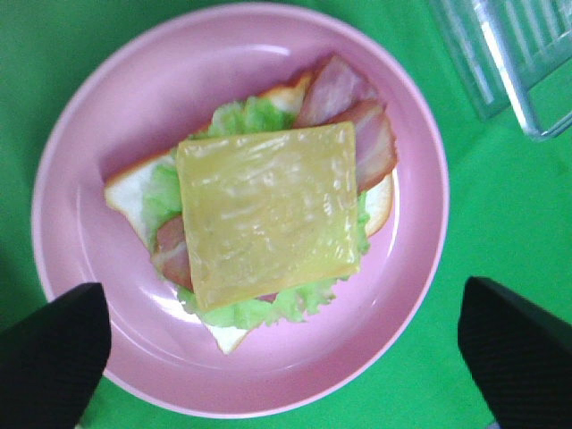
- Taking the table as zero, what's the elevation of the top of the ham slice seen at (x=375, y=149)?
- 3.1 cm
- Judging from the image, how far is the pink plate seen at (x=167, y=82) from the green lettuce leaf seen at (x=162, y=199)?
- 5.6 cm
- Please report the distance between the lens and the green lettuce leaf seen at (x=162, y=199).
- 21.0 cm
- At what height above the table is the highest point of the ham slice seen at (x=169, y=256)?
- 3.3 cm
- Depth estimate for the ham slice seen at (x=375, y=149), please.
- 22.8 cm
